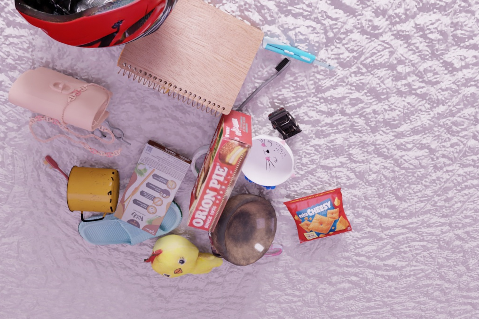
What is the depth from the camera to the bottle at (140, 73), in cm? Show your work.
Edge pixels: (118, 58), (168, 94)
Physical size across the view: about 11.2 cm
Apparent size = sqrt((168 - 118)^2 + (94 - 58)^2) = 62 px
Focal length: about 430 px
Depth = focal length * physical size / apparent size = 430 * 11.2 / 62 = 77.7 cm
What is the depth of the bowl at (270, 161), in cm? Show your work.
Edge pixels: (278, 138), (261, 185)
Physical size across the view: about 10.5 cm
Apparent size = sqrt((278 - 261)^2 + (185 - 138)^2) = 50 px
Depth = focal length * physical size / apparent size = 430 * 10.5 / 50 = 90.3 cm
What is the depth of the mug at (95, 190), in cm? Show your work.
Edge pixels: (92, 167), (92, 221)
Physical size across the view: about 11.7 cm
Apparent size = 221 - 167 = 54 px
Depth = focal length * physical size / apparent size = 430 * 11.7 / 54 = 93.2 cm
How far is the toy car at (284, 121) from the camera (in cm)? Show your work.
Edge pixels: (275, 110), (291, 136)
Physical size across the view: about 6.2 cm
Apparent size = sqrt((291 - 275)^2 + (136 - 110)^2) = 31 px
Depth = focal length * physical size / apparent size = 430 * 6.2 / 31 = 86.0 cm
